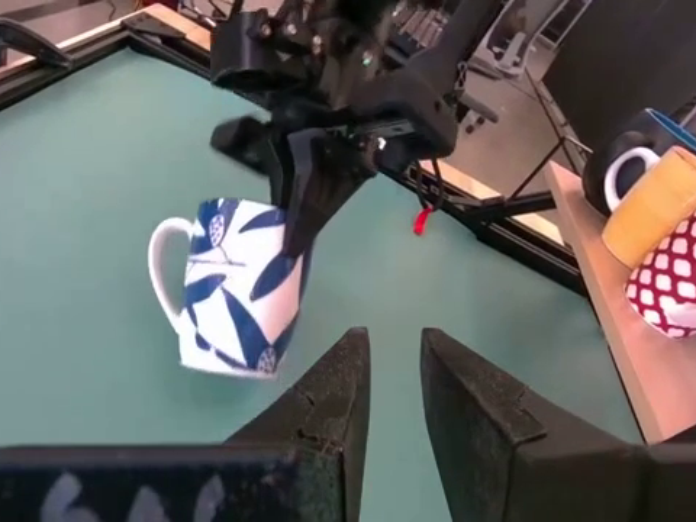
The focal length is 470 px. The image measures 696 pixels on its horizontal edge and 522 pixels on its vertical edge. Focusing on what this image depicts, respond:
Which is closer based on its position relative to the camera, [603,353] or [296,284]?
[296,284]

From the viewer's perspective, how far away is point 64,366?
11.55 inches

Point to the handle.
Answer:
(161, 268)

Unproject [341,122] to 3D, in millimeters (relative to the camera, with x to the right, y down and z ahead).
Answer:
(-4, -81, 277)

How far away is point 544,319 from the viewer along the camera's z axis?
612 millimetres

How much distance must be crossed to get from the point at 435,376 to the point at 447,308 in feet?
1.47

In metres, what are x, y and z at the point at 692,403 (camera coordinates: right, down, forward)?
(0.242, 0.100, 0.323)

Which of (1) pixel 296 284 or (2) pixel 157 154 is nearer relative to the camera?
(1) pixel 296 284

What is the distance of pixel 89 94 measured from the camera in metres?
0.48

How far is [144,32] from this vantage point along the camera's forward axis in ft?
1.96

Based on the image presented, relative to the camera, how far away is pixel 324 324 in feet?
1.38

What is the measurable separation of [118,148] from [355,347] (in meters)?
0.44

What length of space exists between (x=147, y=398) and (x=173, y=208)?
189 mm

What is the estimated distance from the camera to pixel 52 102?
451 millimetres

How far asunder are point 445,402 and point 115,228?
369 mm

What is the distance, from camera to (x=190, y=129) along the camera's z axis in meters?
0.53

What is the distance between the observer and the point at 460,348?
0.302 feet

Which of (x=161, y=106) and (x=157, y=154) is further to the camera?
(x=161, y=106)
